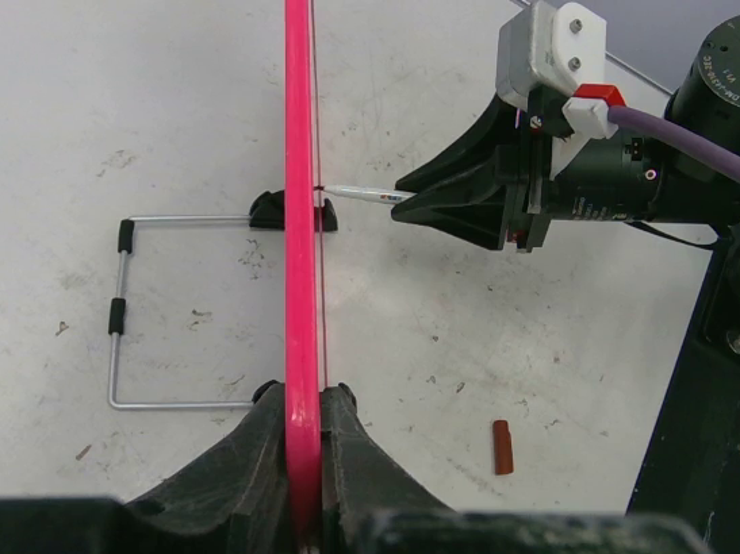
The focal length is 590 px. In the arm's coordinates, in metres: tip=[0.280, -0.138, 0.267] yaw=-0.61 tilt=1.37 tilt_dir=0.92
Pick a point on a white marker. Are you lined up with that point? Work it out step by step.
White marker: at (390, 196)
Where the gripper would land if lowered vertically: (233, 539)
Gap right in the image ≈ 0.082 m
Gap up in the image ≈ 0.220 m
Image right, in the arm's axes = (cos(yaw), sin(yaw)) = (cos(-0.61), sin(-0.61)) = (0.820, -0.573)
Image up, in the arm's axes = (-sin(yaw), cos(yaw)) = (0.573, 0.820)
Move = gap right * image right + gap up * image up = 0.082 * (0.820, -0.573) + 0.220 * (0.573, 0.820) = (0.193, 0.133) m
Goal = tip + move = (0.280, -0.138) + (0.193, 0.133) = (0.473, -0.005) m
Distance to move = sqrt(0.193^2 + 0.133^2) = 0.234 m
Lined up (within 0.02 m)? 0.234 >= 0.02, so no
